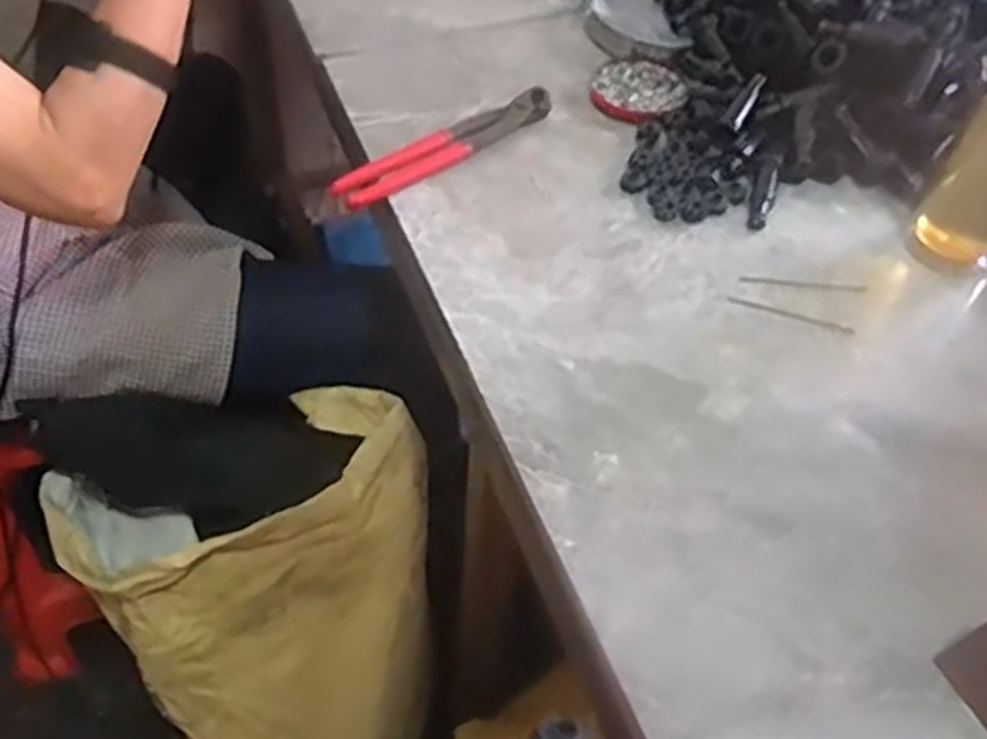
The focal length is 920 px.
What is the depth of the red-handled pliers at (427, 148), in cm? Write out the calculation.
Edge pixels: (335, 200), (550, 97)
Physical span parallel to the image plane: about 18.9 cm
Span in pixels = sqrt((550 - 335)^2 + (200 - 97)^2) = 238 px
Distance = focal length * physical span / span in pixels = 920 * 18.9 / 238 = 73.1 cm
